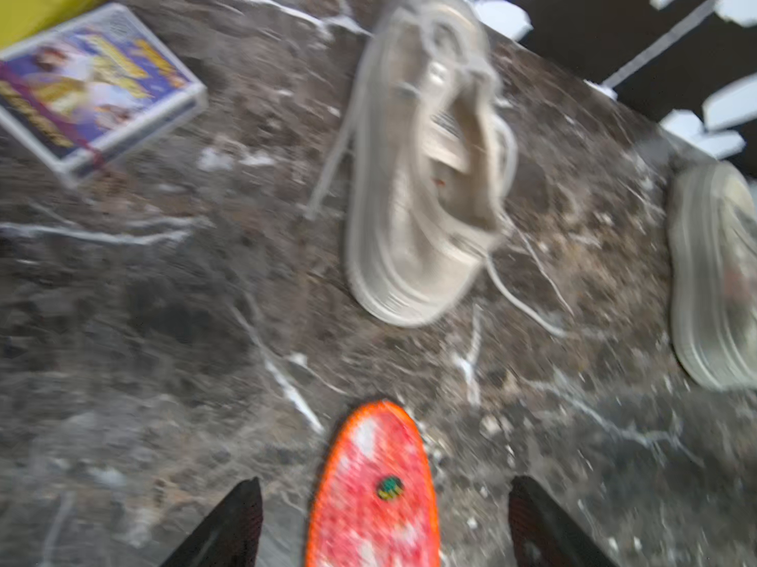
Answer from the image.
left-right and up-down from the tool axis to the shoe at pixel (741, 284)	right 34.2 centimeters, down 4.9 centimeters
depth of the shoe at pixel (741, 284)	32.5 centimeters
